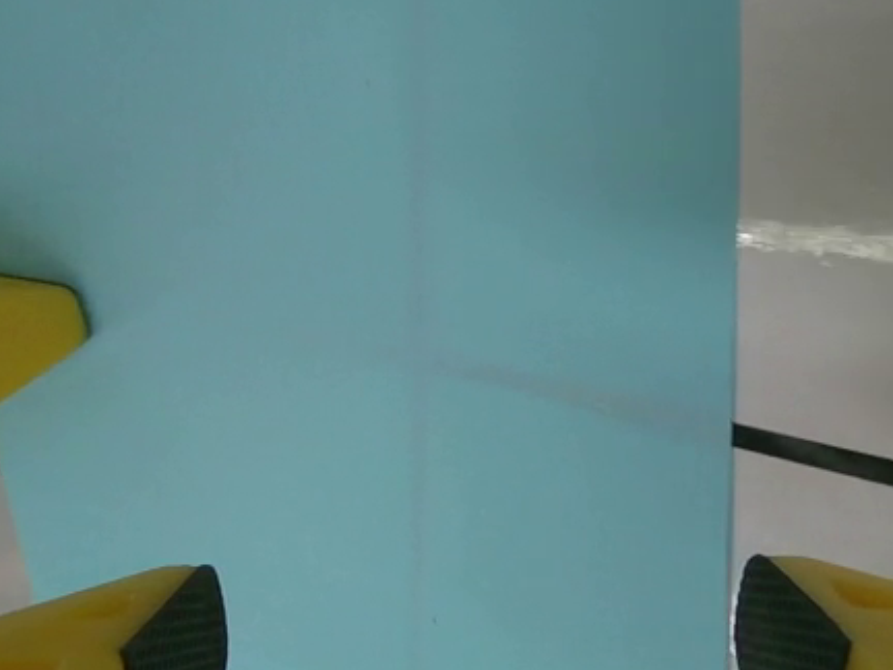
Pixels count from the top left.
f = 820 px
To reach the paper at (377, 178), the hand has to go left.
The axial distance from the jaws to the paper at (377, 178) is 105mm.
